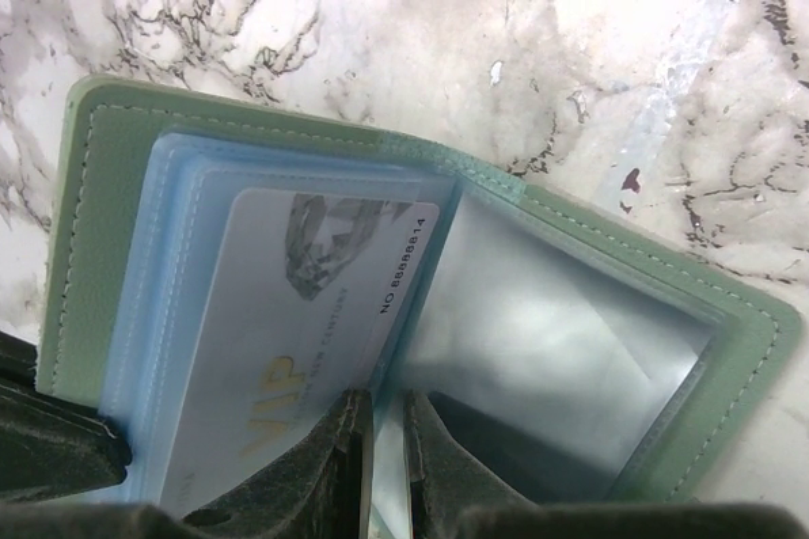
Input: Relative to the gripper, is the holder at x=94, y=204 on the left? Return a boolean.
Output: True
